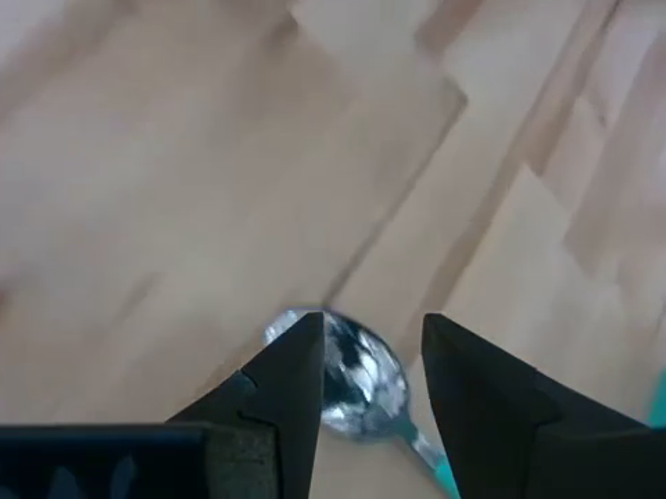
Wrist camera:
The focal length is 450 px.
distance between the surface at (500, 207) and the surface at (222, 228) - 13.7 centimeters
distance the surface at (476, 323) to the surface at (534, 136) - 11.2 centimeters
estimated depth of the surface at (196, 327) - 15.0 centimeters
